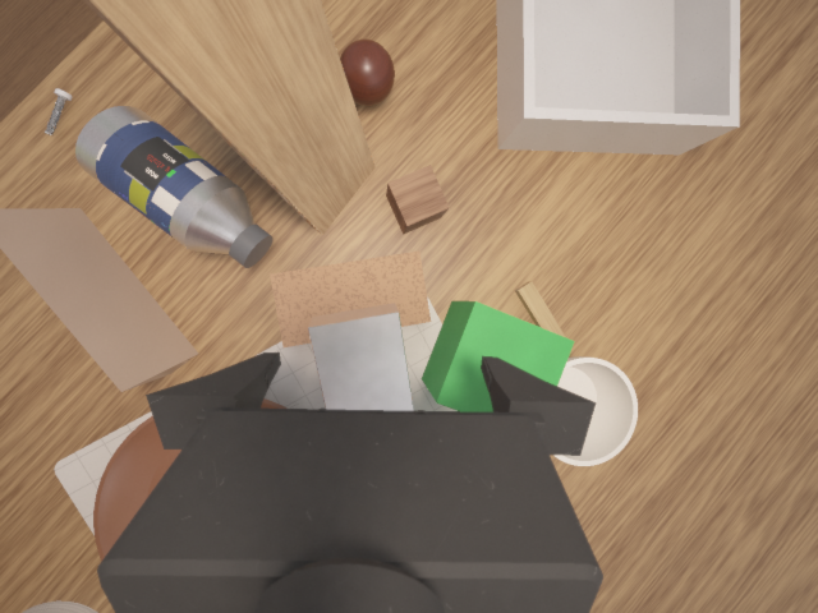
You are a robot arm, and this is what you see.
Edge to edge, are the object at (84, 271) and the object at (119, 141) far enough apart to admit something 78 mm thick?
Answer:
Nope.
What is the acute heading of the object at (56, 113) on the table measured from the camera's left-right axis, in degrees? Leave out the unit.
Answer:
71
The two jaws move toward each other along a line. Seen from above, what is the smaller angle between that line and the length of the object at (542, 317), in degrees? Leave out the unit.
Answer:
56
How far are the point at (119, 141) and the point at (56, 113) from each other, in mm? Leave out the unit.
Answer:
99
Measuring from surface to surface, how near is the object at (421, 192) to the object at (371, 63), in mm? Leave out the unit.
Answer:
63
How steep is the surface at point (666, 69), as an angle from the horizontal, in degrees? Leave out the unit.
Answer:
0
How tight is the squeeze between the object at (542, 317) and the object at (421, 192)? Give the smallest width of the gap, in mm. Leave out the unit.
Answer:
89
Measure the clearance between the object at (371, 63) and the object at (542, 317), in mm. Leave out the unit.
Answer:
186
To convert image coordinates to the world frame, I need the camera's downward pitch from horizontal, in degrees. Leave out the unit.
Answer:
84
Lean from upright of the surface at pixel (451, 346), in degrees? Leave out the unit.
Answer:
1
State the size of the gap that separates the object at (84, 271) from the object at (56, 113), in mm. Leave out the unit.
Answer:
55
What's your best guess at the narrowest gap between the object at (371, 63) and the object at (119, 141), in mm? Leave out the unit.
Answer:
107
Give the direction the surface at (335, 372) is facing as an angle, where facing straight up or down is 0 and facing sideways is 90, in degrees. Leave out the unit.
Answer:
13
